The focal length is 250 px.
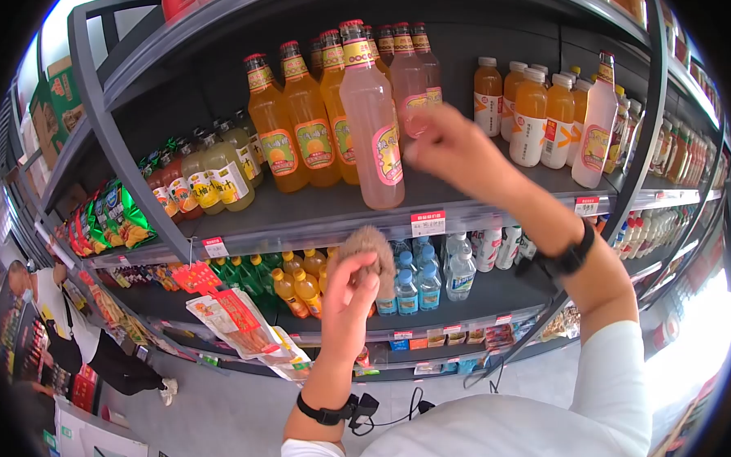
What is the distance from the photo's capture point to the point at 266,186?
497 mm

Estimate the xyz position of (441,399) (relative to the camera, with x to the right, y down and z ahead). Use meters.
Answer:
(0.436, 0.969, 1.134)

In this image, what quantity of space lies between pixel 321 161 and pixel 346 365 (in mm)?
314

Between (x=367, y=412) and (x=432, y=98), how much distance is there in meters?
0.553

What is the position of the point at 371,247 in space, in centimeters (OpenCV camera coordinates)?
(0.7, 2.1, 28.0)

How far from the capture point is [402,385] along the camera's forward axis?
45.54 inches

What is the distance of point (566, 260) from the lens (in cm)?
21.5

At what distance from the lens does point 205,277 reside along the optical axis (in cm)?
42.1

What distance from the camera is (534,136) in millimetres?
340

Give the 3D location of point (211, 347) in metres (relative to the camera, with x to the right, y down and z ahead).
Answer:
(-0.840, 0.640, 1.049)

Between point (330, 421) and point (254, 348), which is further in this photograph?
point (254, 348)

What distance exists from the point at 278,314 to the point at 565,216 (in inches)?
30.81

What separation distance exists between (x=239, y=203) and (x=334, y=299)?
30.8cm

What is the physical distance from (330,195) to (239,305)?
1.055ft

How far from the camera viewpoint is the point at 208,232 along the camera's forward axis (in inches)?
16.59

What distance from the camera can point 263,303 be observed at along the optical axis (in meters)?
0.819

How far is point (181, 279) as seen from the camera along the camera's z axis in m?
0.405

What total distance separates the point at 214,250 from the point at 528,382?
1.609 metres

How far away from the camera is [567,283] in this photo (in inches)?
8.96

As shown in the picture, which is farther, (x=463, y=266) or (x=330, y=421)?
(x=463, y=266)
